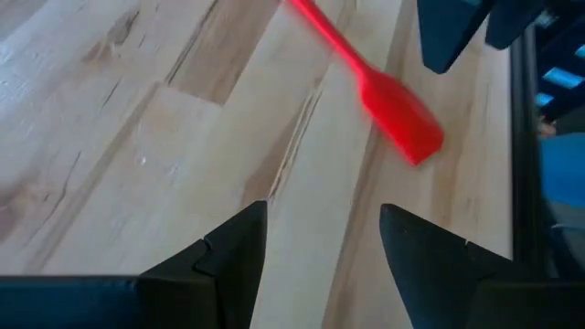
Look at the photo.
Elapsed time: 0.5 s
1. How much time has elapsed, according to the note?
0.5 seconds
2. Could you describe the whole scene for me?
The view looks at a pale wooden surface with visible grain and joined planks, with a red spatula-like utensil resting on it near the top. Two dark gripper fingers reach in from the bottom edge, and another dark object pokes in at the upper right. Along the right edge, past the wood, there are dark and blue things that are hard to make out.
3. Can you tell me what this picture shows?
A red spatula-like utensil lies on a light wooden surface, seen from a gripper's camera with dark jaws at the bottom of the view.
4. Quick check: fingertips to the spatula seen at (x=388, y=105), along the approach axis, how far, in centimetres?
9.5 centimeters
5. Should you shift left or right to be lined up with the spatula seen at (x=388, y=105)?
right
